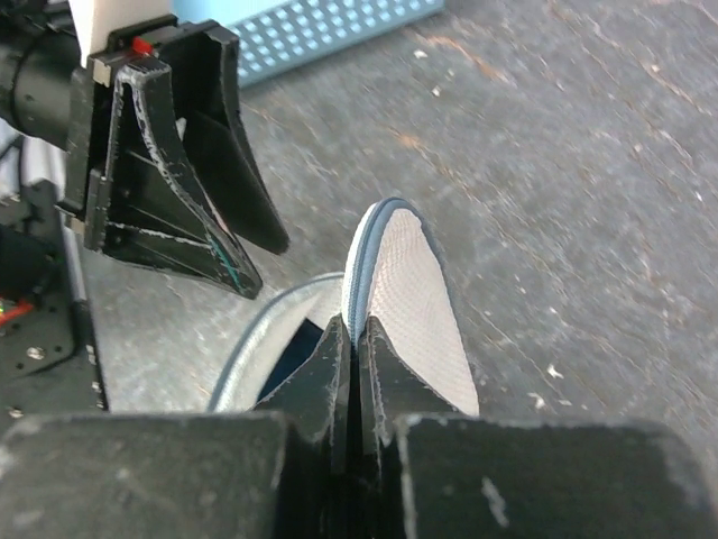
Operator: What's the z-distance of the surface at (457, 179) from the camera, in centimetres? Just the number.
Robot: 41.8
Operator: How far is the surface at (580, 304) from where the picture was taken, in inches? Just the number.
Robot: 14.4
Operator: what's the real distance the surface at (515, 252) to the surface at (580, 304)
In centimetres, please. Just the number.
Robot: 6.3
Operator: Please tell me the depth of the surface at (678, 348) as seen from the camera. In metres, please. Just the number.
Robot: 0.342
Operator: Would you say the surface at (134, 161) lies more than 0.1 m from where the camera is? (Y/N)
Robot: Y
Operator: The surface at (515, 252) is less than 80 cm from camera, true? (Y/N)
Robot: Y
